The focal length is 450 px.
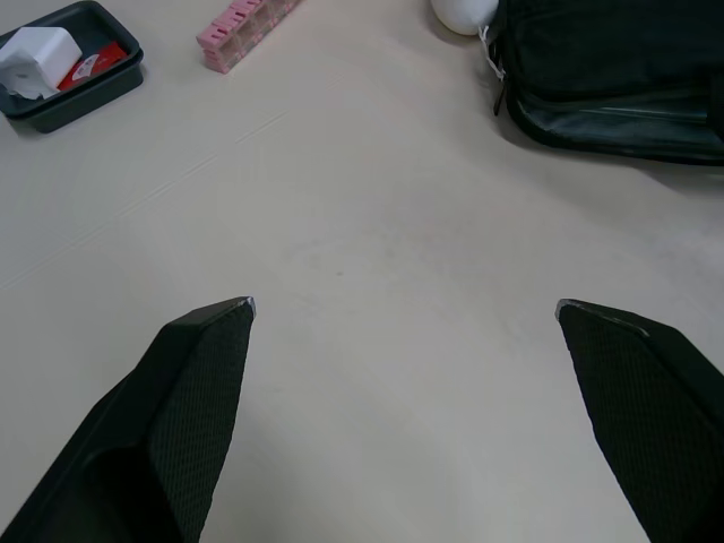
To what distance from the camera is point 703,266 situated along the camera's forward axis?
0.25m

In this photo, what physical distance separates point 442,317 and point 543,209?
10.3cm

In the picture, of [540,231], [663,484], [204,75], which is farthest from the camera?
[204,75]

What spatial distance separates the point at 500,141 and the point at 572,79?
6.0 cm

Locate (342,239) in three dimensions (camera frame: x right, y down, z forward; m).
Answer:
(-0.013, -0.020, 0.287)

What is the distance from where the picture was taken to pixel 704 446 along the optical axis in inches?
2.37

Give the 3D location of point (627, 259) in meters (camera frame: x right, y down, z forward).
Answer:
(0.157, -0.007, 0.262)

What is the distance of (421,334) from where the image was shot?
24.8 cm

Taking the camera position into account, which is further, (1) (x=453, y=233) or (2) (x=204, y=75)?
(2) (x=204, y=75)

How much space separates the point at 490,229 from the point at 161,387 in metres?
0.25

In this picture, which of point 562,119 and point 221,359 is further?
point 562,119

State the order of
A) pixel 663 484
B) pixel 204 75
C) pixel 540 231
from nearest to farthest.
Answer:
1. pixel 663 484
2. pixel 540 231
3. pixel 204 75

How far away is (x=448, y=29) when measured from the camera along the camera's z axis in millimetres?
392

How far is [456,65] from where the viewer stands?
1.205 ft

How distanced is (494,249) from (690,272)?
4.33 inches

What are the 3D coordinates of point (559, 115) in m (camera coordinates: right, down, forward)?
(0.135, -0.106, 0.303)

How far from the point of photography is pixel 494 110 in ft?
1.10

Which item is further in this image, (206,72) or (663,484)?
(206,72)

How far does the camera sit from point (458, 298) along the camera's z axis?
0.26m

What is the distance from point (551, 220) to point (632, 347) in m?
0.23

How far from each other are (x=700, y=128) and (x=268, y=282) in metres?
0.30

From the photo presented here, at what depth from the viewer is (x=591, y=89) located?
0.952ft

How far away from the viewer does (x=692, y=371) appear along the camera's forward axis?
0.07 m
